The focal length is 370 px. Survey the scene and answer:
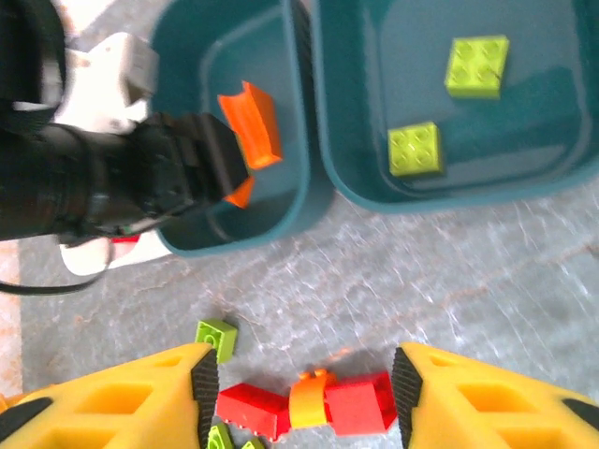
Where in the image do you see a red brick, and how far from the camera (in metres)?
(361, 403), 0.245 metres

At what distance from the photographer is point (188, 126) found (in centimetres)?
23.9

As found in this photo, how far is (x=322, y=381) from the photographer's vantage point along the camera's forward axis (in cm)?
27.7

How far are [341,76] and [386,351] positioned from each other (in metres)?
0.204

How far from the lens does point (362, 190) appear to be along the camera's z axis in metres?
0.243

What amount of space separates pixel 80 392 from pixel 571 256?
253 mm

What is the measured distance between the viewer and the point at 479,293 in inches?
9.52

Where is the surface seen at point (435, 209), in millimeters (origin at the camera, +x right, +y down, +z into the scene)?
(72, -7, 198)

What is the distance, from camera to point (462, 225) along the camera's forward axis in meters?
0.251

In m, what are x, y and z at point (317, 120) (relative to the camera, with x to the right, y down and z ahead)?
(0.010, -0.072, 0.260)

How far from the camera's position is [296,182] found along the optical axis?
0.323 metres

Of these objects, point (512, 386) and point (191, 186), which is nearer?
point (512, 386)

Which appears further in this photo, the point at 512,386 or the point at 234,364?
the point at 234,364

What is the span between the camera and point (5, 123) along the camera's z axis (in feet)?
0.493

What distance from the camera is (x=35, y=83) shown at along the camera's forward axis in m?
0.149

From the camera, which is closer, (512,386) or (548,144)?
(512,386)

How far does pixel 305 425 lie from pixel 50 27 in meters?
0.278

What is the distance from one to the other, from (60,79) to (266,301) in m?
0.232
